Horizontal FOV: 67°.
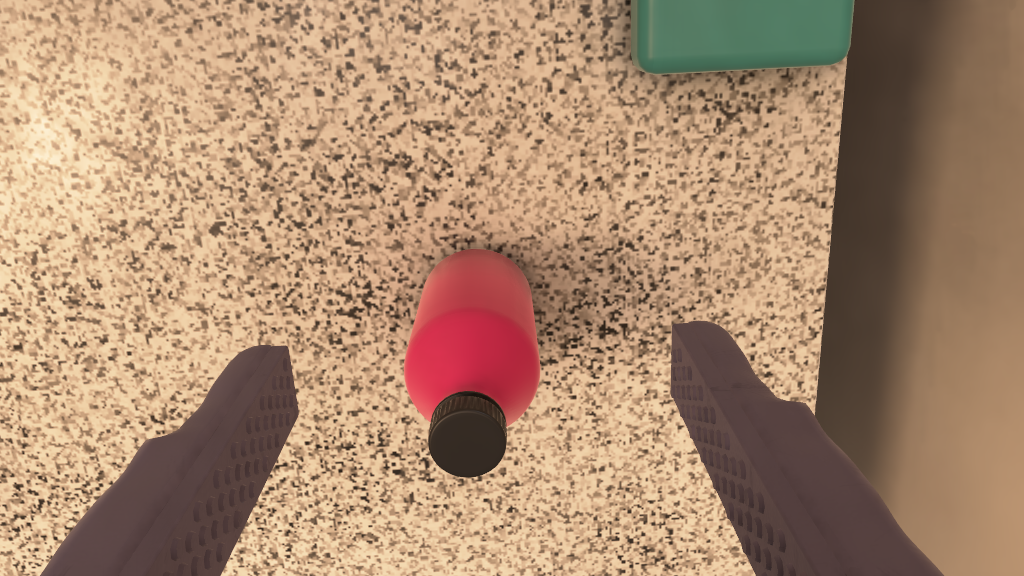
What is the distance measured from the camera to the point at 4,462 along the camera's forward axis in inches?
16.19

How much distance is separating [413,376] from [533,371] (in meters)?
0.046

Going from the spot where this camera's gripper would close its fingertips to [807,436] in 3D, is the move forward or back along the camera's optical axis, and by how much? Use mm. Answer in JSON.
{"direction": "back", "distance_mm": 49}

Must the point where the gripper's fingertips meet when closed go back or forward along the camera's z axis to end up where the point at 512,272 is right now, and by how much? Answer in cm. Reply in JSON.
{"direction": "forward", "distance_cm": 19.1}

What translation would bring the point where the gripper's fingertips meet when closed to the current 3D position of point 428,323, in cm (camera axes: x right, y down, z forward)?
(-2.6, -0.4, 13.1)

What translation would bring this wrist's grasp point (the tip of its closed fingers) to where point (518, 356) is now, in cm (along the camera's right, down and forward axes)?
(0.9, 0.8, 12.4)

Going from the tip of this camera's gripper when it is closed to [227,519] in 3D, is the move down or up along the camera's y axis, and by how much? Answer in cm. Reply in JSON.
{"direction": "down", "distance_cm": 1.9}

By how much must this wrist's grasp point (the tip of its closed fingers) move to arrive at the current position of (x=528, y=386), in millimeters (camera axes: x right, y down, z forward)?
(13, 20, 128)

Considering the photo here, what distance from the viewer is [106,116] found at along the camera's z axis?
353 mm

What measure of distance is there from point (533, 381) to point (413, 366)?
4.6cm

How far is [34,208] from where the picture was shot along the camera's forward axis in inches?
14.44

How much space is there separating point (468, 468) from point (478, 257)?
12.7 centimetres

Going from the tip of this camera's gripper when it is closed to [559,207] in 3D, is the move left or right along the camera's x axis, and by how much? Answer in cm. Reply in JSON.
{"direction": "right", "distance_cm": 2.9}

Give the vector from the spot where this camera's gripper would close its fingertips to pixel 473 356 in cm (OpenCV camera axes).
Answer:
(-0.8, 0.7, 11.4)

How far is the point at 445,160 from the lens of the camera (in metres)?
0.363

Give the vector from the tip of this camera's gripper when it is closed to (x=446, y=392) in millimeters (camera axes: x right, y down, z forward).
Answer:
(-17, 19, 107)

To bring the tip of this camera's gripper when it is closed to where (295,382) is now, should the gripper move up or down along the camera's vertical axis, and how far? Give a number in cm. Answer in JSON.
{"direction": "down", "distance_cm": 3.1}

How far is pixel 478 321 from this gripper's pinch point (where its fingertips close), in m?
0.124

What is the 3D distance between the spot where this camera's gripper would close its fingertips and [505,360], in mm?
118

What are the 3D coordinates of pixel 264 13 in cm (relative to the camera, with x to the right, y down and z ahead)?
(-10.9, -12.0, 34.0)
